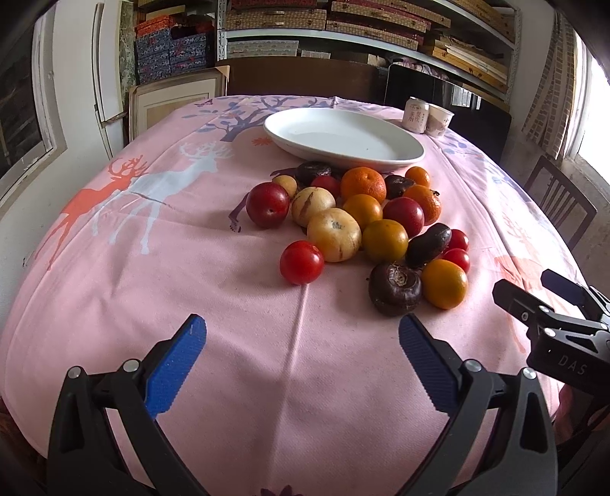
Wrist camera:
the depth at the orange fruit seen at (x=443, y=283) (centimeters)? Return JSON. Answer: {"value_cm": 14.6}
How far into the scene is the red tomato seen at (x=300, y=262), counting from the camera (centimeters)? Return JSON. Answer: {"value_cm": 15.4}
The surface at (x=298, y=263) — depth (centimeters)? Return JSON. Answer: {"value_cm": 15.4}
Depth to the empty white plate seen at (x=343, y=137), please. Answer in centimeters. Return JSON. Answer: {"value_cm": 37.1}
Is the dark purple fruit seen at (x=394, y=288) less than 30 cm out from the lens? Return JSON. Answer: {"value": true}
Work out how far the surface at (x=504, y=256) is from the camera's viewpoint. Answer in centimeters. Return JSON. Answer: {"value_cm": 20.7}
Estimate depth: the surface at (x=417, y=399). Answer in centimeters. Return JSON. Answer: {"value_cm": 10.8}
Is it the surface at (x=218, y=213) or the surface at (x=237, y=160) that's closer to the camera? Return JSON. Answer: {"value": "surface at (x=218, y=213)"}
